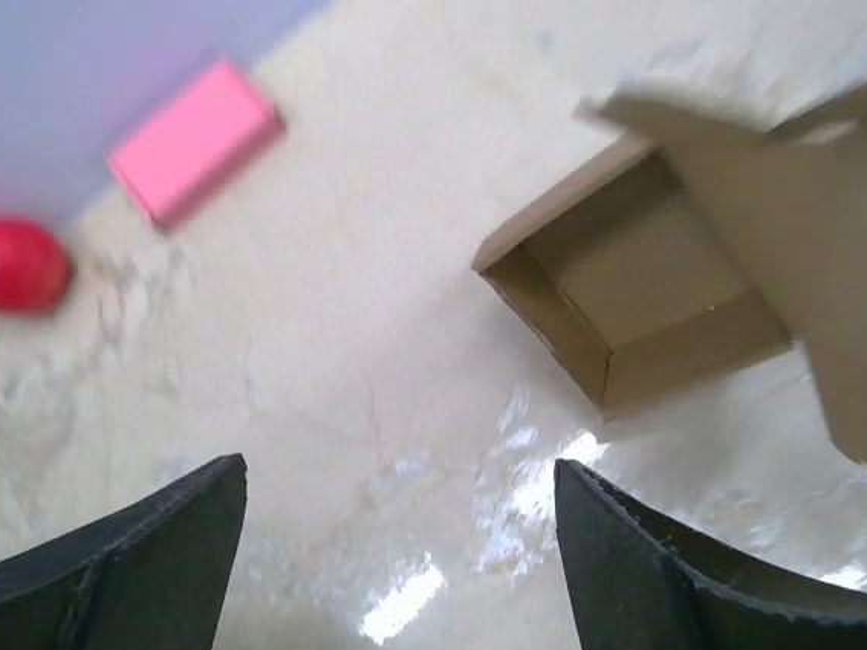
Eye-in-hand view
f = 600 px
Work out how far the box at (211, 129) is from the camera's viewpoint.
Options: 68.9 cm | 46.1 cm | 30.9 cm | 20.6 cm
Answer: 46.1 cm
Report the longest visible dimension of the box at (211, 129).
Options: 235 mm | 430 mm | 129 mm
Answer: 129 mm
